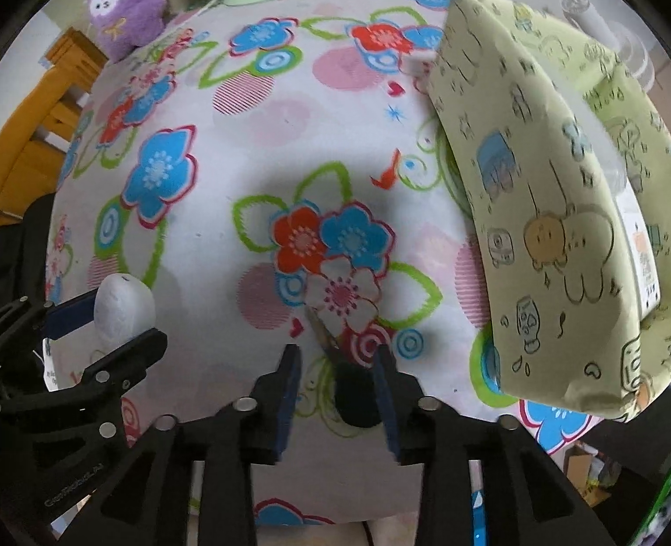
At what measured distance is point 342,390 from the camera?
13.8cm

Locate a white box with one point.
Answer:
(640, 248)

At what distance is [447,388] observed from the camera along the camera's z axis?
0.435 ft

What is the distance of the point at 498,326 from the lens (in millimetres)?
118

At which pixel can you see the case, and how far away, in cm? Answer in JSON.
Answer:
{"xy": [122, 310], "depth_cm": 10.8}

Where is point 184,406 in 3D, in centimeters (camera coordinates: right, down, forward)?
(-10.2, 8.8, 14.4)

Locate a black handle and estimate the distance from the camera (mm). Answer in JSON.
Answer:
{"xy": [354, 398], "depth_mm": 137}

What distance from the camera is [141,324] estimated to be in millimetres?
112

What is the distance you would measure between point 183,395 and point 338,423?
0.104 metres

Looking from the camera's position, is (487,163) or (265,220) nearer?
(487,163)

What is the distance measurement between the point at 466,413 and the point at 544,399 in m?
0.063

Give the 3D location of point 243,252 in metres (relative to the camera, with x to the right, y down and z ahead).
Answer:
(-0.055, -0.013, 0.155)

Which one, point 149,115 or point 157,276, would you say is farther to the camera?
point 149,115

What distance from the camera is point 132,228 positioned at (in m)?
0.168

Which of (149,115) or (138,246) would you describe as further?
(149,115)

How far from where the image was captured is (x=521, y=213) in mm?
87

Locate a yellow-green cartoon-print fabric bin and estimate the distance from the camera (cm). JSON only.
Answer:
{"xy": [535, 203], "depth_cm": 7.6}

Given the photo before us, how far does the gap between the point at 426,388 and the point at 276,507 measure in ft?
0.431

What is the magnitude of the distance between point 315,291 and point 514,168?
0.116 metres

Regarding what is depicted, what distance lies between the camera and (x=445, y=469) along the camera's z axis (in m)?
0.044

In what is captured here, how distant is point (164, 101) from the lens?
0.189 metres
